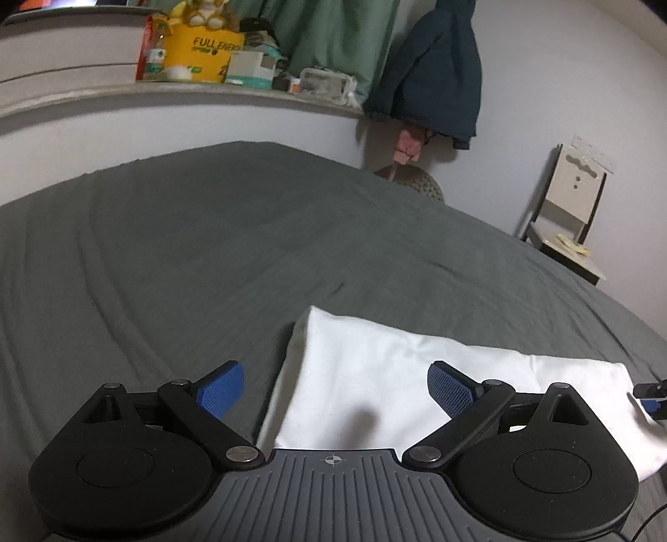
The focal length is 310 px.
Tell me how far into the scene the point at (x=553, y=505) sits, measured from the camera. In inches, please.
about 1.5 in
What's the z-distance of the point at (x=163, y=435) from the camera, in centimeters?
about 6.3 cm
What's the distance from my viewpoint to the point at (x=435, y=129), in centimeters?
about 130.5 cm
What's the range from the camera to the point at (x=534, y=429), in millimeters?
about 64 mm
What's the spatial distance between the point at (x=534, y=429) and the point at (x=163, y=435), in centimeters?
about 9.5 cm
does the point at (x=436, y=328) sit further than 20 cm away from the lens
yes
